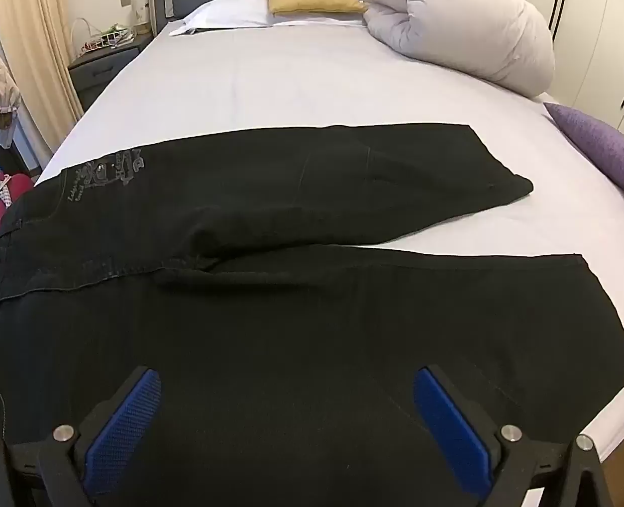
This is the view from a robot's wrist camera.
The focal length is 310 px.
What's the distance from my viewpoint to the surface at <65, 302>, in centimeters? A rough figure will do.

roughly 20 centimeters

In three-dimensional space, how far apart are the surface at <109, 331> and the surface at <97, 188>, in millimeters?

roughly 200 millimeters

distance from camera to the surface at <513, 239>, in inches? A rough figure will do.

roughly 12 inches

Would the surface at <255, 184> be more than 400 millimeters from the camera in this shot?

no

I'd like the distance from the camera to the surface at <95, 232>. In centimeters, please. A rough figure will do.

roughly 25 centimeters

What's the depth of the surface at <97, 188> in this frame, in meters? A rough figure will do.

roughly 0.30 meters

